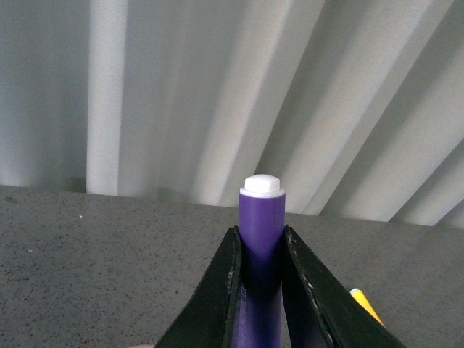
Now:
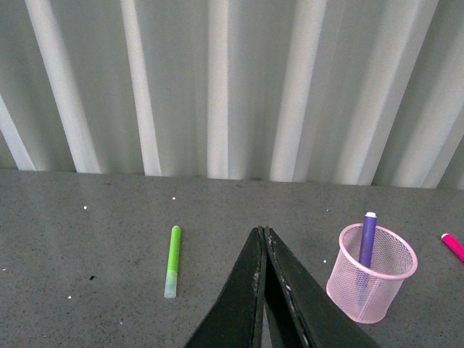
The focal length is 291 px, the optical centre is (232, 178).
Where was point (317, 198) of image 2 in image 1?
[149, 229]
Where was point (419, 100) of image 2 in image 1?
[309, 97]
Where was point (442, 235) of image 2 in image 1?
hidden
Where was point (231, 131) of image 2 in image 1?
out of view
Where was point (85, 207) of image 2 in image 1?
out of view
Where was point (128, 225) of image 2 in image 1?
out of view
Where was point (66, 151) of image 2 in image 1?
out of view
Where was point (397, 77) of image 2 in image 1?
[278, 54]
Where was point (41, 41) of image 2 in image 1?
out of view
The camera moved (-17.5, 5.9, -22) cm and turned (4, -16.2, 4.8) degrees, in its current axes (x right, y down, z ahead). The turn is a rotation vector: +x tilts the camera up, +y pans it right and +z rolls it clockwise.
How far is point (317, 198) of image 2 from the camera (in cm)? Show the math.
Match in image 1: (149, 229)
Lens distortion: small
Corrected for the turn = (149, 229) rotated by (-4, 16.2, -4.8) degrees = (238, 251)
Disparity in x = 238 − 317 = -79 px
Pixels from centre = 238 − 232 = 6 px
Depth = (focal length × move right − pixels from centre × move ahead) / disparity = (291 × (-17.5) − 6 × (-22)) / (-79) = (-5092.5 − (-132)) / (-79) = -4960.5 / (-79) = 62.8 cm
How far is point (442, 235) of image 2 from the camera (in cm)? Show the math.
Match in image 1: hidden, so can't triangulate
Estimated depth ≈ 52.3 cm
